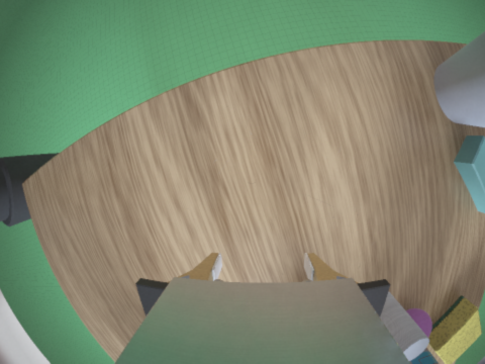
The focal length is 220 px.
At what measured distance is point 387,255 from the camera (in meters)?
0.14

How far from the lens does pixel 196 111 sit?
0.456 feet

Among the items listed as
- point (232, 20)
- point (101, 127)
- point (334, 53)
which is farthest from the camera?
point (232, 20)

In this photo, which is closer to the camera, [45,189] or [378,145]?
[378,145]

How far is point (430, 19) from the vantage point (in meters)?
0.70

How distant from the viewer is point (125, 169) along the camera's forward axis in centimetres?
15.0

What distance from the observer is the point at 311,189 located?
0.458 feet

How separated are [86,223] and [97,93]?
117.0 centimetres

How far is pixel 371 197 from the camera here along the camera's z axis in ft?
0.45

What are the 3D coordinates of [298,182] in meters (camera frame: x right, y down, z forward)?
(0.037, 0.000, 0.140)

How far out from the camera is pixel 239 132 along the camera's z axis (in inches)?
5.46

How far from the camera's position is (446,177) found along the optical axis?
0.13 meters

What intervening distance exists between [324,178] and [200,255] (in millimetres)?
105

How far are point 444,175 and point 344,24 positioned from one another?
1.09 m

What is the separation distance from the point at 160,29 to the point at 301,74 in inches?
45.13

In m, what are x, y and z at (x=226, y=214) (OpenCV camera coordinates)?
(-0.012, 0.023, 0.147)

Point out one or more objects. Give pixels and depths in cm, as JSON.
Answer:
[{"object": "block", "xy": [480, 174], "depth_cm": 9.9}, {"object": "cup", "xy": [474, 91], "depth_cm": 7.2}, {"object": "cylinder", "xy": [403, 329], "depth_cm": 9.6}, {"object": "sponge", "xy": [451, 326], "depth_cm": 12.1}]

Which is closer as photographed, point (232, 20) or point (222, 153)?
point (222, 153)
